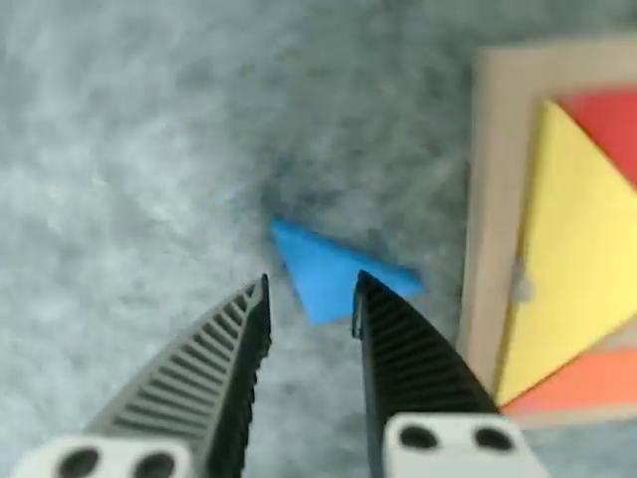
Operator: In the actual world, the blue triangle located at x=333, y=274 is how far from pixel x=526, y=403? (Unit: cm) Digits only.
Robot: 7.8
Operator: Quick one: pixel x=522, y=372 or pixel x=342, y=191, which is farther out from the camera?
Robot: pixel x=522, y=372
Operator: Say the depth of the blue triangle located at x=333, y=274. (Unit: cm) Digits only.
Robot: 12.4
